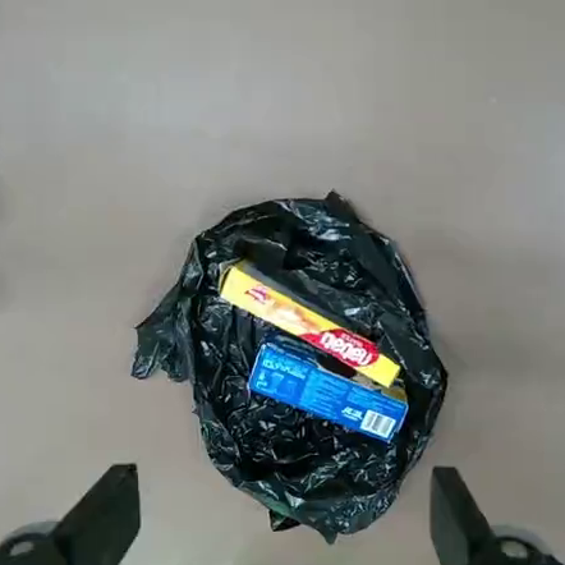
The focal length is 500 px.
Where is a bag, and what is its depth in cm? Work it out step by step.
Location: (321, 476)
Edges: (198, 237), (407, 470)
Size in the image = sqrt((407 - 198)^2 + (470 - 237)^2) = 313 px
Actual size ≈ 36.3 cm
Distance = focal length * actual size / size in the image = 500 * 36.3 / 313 = 58.0 cm
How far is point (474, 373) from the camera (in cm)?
60.5
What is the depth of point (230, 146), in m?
0.546
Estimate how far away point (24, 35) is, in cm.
52.6
